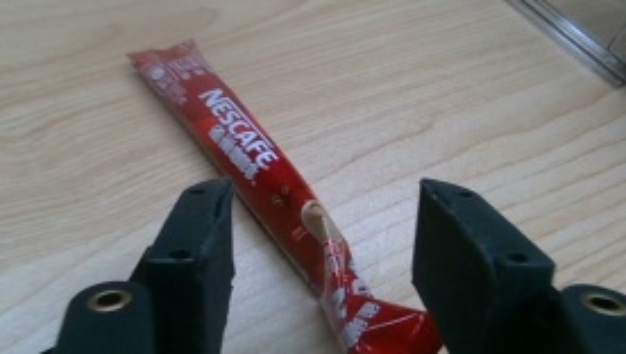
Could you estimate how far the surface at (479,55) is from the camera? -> 23 cm.
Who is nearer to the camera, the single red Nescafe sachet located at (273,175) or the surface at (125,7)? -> The single red Nescafe sachet located at (273,175).
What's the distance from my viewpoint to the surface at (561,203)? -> 18 cm.
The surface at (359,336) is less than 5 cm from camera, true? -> No.
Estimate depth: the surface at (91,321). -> 6 cm.
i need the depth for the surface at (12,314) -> 12 cm.
